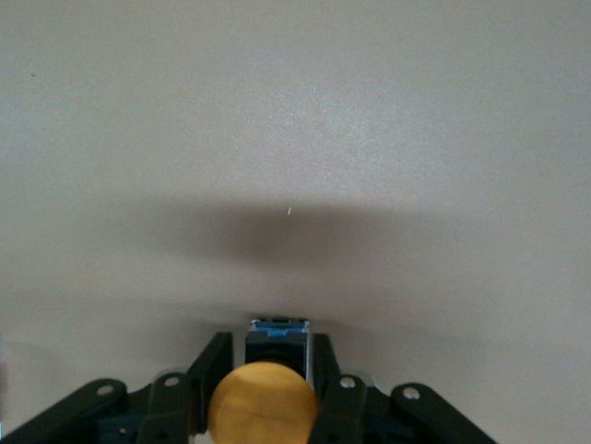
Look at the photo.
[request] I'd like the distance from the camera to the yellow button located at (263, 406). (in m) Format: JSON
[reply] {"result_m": 0.123}
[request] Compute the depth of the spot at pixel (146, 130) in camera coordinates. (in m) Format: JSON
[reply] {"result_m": 0.189}
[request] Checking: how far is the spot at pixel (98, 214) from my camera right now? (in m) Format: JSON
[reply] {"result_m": 0.195}
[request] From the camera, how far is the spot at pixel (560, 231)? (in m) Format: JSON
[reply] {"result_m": 0.184}
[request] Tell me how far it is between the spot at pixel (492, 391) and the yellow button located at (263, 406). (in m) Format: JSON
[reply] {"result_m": 0.141}
